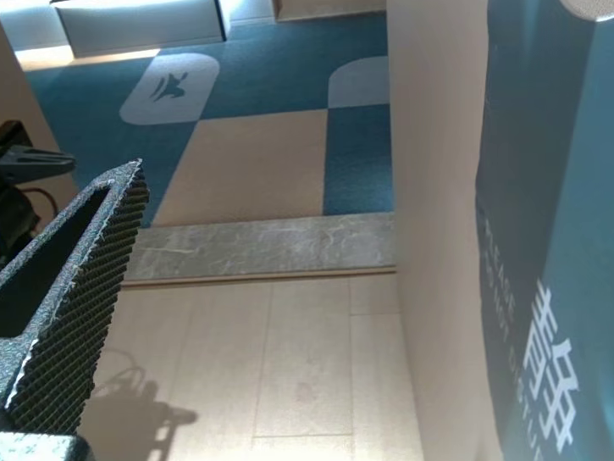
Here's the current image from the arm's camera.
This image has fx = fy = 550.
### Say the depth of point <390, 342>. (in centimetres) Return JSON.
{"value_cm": 119.8}

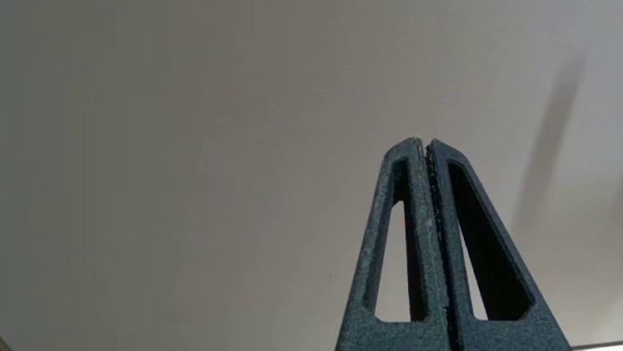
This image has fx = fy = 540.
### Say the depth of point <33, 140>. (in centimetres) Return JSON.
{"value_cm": 55.1}

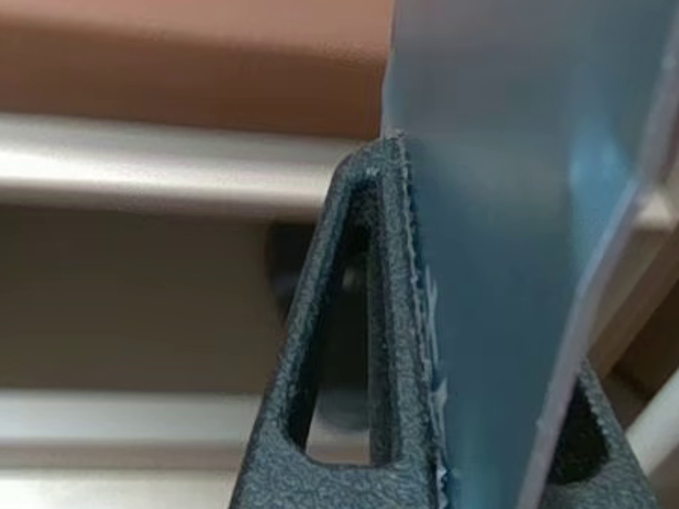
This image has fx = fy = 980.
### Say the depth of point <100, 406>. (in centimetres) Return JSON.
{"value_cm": 94.6}

